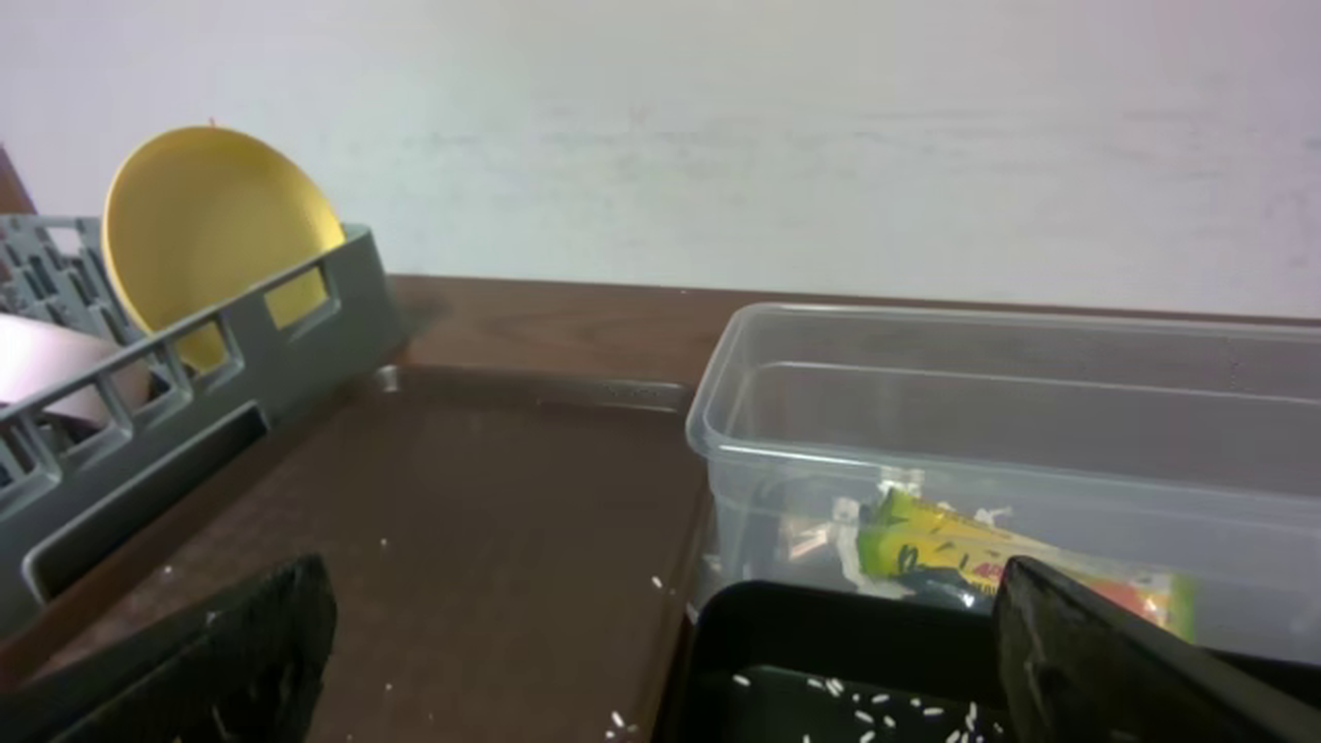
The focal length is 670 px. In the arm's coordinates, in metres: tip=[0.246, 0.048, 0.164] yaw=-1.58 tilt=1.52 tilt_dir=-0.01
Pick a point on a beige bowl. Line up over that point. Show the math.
Beige bowl: pixel (48, 353)
Where the gripper would land: below the picture
Offset right in the picture ≈ -0.340 m
Offset up in the picture ≈ 0.256 m
Picture right, in the arm's axes = (cos(yaw), sin(yaw)) = (cos(-1.58), sin(-1.58)) = (-0.009, -1.000)
Picture up, in the arm's axes = (-sin(yaw), cos(yaw)) = (1.000, -0.009)
Move = offset right × picture right + offset up × picture up = -0.340 × (-0.009, -1.000) + 0.256 × (1.000, -0.009) = (0.259, 0.338) m
New position = tip + move = (0.246, 0.048) + (0.259, 0.338) = (0.505, 0.386) m
Length of the move = √(0.259² + 0.338²) = 0.426 m
Already lined up (within 0.02 m)? 0.426 ≥ 0.02, so no
